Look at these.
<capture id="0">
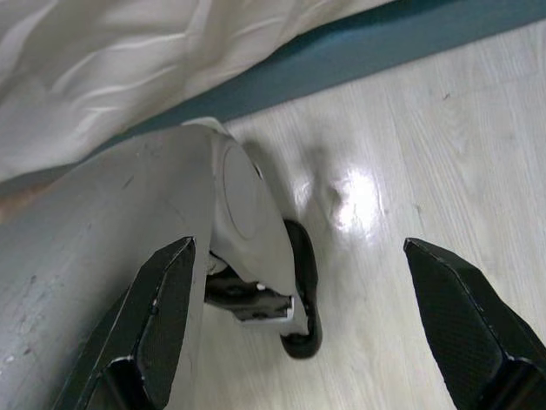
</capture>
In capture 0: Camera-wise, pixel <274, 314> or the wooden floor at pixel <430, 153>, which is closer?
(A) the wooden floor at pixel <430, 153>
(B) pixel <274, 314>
B
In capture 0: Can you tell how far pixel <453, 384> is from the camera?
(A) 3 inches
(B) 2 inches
A
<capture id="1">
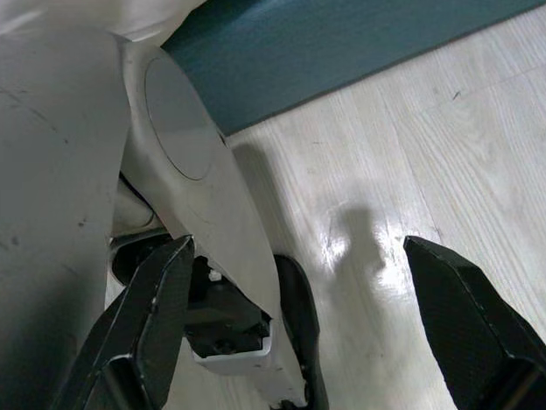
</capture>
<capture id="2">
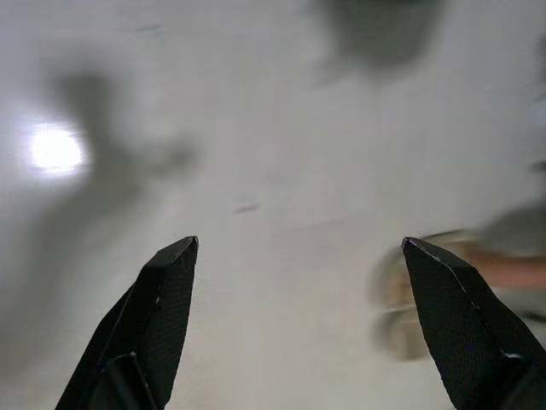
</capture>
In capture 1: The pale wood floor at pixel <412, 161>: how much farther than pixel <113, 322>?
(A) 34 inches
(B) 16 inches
B
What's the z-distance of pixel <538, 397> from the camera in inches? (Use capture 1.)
3 inches
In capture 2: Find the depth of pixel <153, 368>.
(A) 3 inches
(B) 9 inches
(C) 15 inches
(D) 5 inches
A
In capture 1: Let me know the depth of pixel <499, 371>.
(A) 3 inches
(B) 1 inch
A
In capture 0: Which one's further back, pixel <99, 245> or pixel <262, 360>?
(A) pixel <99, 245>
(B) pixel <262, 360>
B
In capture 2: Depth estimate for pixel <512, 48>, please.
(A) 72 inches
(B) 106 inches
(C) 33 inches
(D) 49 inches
C
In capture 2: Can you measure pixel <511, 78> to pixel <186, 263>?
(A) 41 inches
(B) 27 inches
A
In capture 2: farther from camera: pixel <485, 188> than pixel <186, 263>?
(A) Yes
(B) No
A
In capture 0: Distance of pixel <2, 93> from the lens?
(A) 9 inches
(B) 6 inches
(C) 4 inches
A
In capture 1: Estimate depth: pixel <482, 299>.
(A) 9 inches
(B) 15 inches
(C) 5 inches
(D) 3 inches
D
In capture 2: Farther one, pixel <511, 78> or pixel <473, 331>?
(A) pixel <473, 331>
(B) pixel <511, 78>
B
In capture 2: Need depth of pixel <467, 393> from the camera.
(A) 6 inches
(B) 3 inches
B
